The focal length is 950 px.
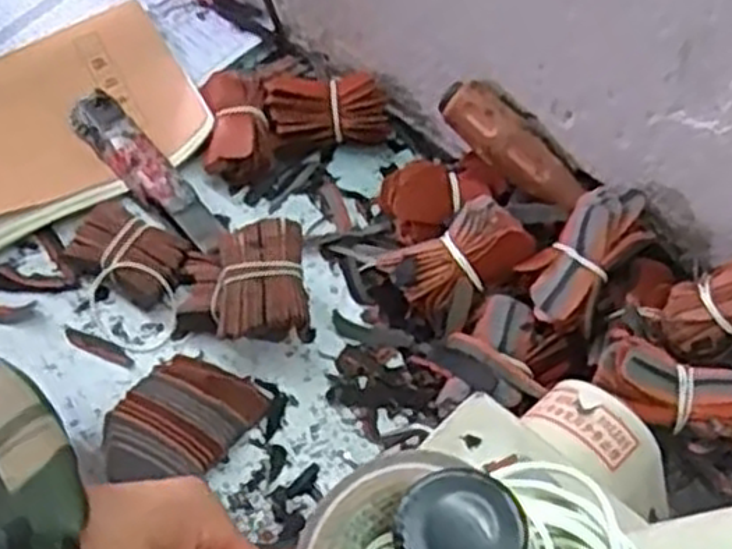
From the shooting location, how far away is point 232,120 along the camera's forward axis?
25.40 inches

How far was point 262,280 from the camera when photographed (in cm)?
55.4

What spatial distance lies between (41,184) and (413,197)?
243 mm

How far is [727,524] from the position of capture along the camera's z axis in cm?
27.3

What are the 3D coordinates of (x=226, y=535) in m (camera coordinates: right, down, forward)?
(-0.051, 0.095, 0.339)

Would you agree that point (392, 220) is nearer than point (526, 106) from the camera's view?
No

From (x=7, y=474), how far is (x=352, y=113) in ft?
1.31

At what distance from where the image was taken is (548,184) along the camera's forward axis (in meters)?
0.58

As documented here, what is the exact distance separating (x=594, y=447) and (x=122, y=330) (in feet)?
1.06

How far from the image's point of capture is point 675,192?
1.754ft

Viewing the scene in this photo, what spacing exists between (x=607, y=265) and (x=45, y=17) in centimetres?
45.8

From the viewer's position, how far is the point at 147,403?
56.2cm

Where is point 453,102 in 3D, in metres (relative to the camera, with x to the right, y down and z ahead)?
(0.052, -0.101, 0.576)

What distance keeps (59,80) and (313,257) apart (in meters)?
0.21

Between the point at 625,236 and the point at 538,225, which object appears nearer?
the point at 625,236

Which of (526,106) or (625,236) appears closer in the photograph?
(625,236)

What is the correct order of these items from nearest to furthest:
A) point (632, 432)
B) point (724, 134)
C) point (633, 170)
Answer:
point (632, 432) < point (724, 134) < point (633, 170)

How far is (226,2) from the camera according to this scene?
0.73 m

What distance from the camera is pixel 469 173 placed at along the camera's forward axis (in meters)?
0.62

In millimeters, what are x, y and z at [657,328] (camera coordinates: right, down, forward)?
(162, 30, 524)

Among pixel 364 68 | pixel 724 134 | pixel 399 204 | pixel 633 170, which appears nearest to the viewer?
pixel 724 134

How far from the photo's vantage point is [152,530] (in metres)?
0.32

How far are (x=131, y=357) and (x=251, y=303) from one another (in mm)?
98
